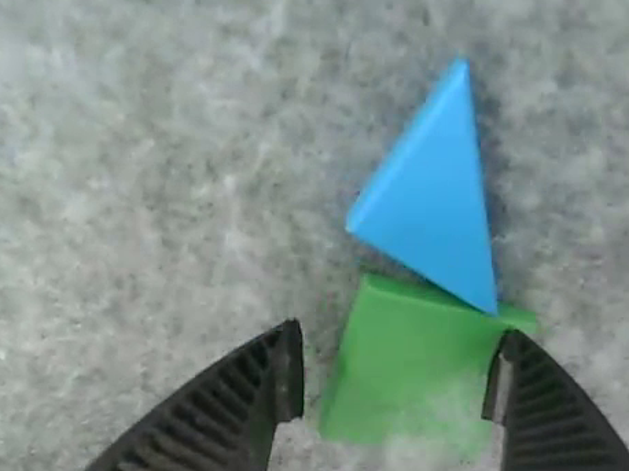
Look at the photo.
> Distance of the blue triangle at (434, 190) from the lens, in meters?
0.107
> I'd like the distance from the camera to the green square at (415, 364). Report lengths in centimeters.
12.6
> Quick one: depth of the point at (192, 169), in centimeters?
11.5
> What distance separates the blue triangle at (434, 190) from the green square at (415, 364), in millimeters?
39
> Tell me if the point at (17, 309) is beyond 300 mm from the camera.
No.
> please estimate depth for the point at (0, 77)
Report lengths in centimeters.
11.0
